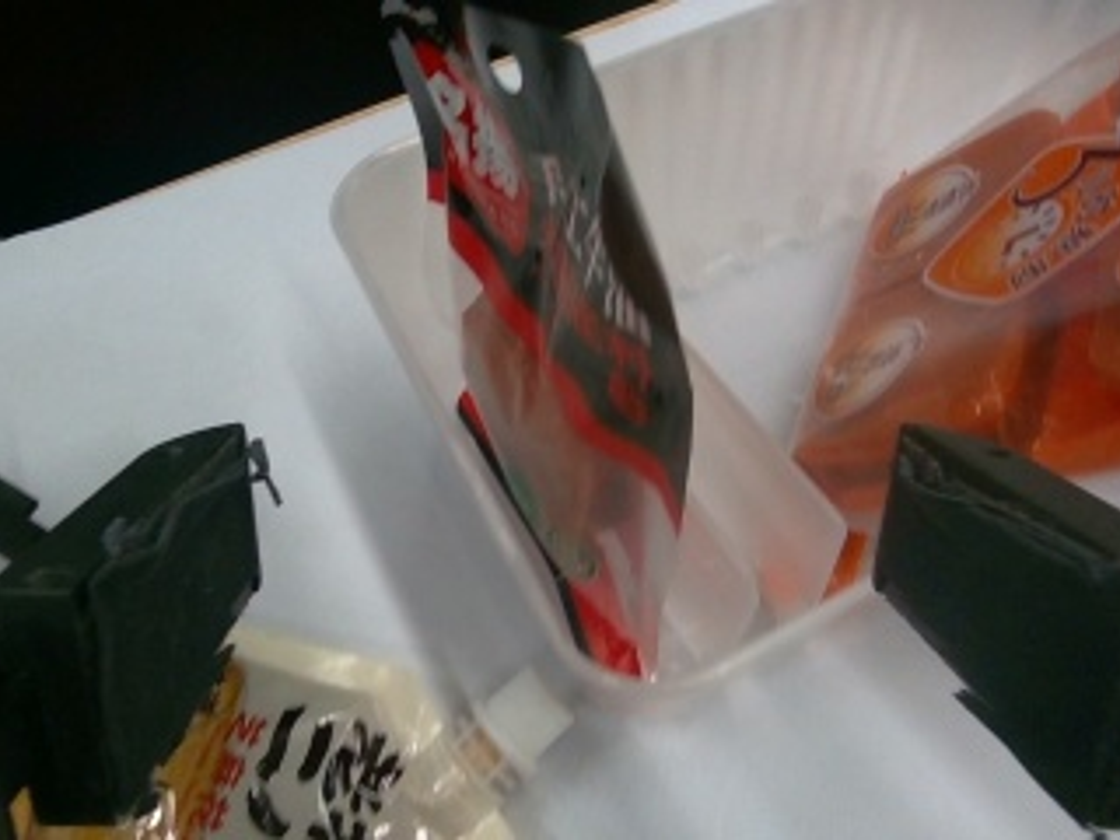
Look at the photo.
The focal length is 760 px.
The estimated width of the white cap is 17 mm.
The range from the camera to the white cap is 177 mm.
